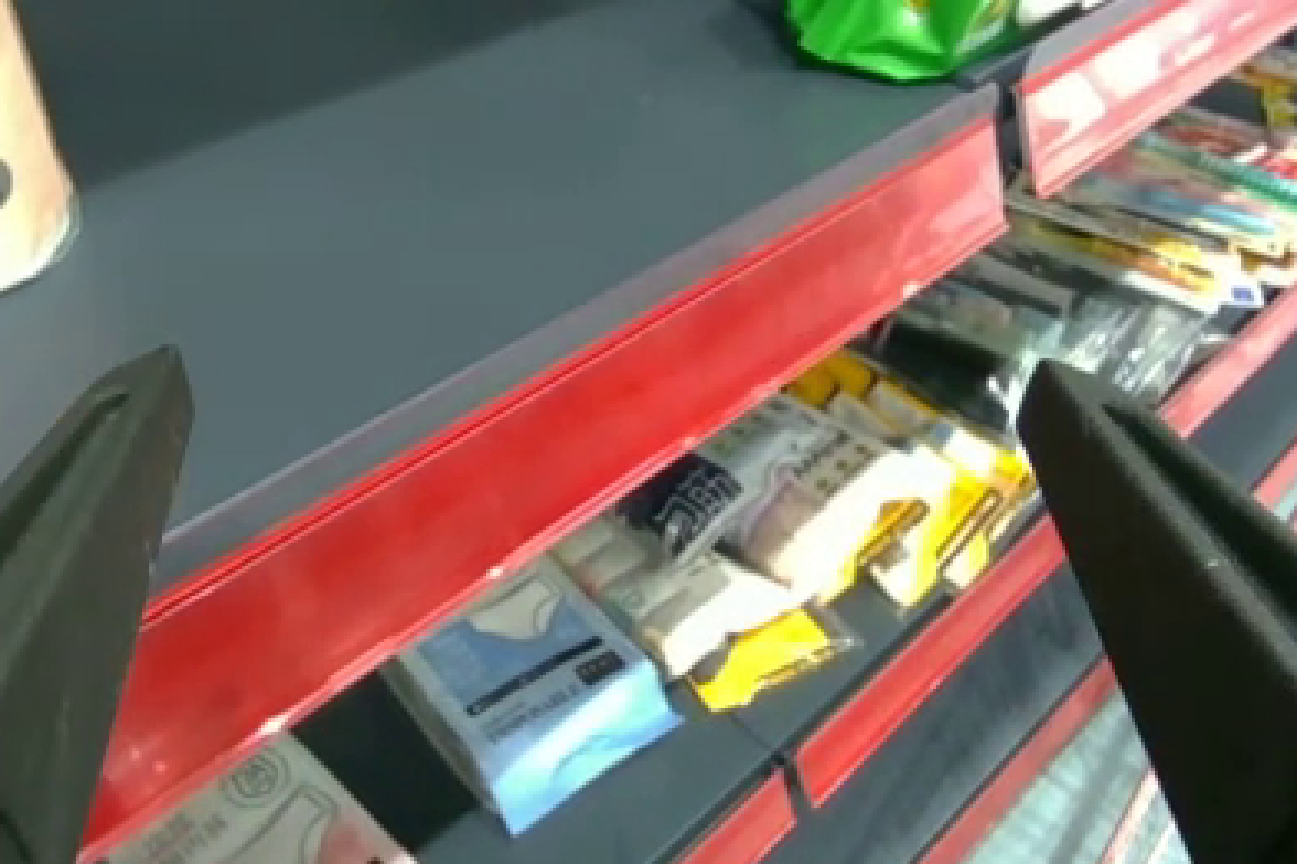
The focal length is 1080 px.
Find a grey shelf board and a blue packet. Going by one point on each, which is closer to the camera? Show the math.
Grey shelf board: at (435, 137), depth: about 33.3 cm
Blue packet: at (527, 690), depth: about 61.3 cm
Comparison: 33.3 < 61.3
Closer: grey shelf board
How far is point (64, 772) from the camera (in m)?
0.091
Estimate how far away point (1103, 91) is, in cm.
38.3
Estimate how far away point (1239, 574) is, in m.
0.093
